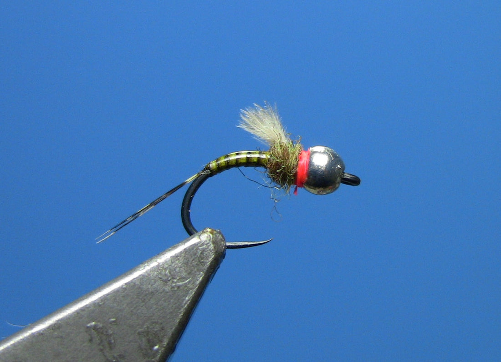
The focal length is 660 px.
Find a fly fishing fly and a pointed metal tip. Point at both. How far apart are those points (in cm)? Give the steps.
Fly fishing fly: at (275, 163), depth ≈ 4.0 cm
Pointed metal tip: at (245, 244), depth ≈ 3.6 cm
Offset in the image plane ≈ 0.5 cm
Depth offset = 4.0 − 3.6 = 0.4 cm
Straight-line distance = √(offset in the image plane² + depth offset²) = √(0.5² + 0.4²) = 0.6 cm
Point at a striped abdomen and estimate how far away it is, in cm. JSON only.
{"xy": [238, 161], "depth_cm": 4.0}
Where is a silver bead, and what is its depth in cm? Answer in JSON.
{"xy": [324, 171], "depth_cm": 3.8}
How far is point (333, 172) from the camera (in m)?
0.038
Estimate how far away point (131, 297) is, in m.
0.029
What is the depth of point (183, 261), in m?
0.030
